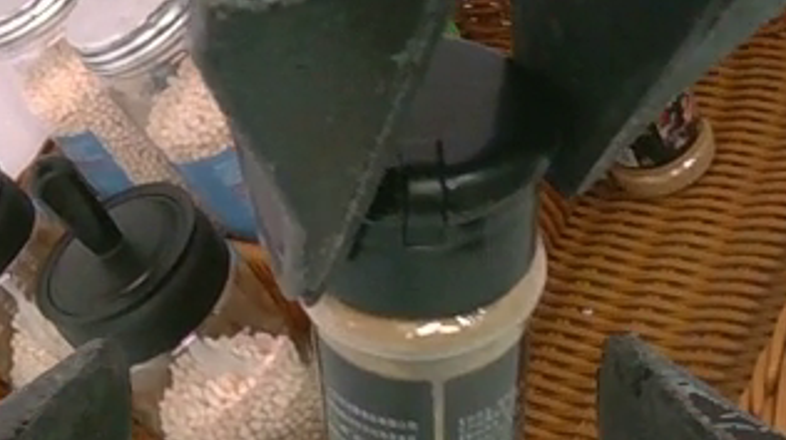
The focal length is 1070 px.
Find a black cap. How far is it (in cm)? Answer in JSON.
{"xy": [446, 237], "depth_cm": 14.9}
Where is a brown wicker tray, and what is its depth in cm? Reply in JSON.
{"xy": [725, 269], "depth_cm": 37.0}
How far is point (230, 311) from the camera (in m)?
0.356
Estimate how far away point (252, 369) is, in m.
0.369
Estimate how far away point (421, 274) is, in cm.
15.3
